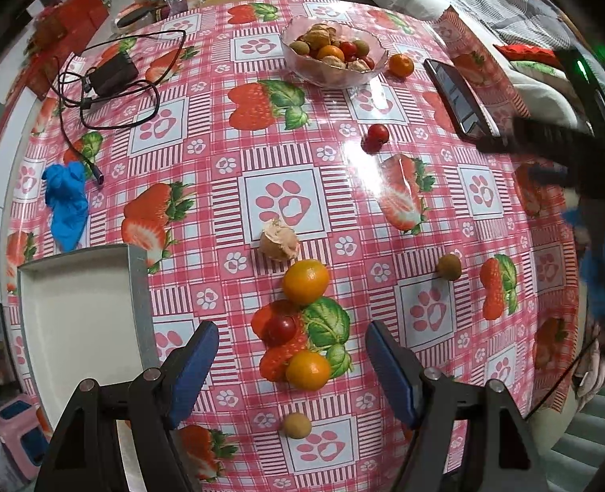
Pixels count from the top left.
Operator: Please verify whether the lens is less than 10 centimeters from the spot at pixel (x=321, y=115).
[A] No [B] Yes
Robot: [A]
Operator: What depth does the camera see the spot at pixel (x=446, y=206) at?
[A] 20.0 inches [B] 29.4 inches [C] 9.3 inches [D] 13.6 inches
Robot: [C]
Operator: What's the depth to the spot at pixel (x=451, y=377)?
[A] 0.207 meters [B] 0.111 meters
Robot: [A]
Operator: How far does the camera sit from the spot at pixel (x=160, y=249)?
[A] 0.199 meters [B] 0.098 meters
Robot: [A]
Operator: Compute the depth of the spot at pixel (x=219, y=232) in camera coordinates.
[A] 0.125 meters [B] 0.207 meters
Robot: [B]
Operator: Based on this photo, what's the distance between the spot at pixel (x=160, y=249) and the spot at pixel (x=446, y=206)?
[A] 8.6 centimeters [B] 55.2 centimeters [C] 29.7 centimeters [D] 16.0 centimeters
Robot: [C]
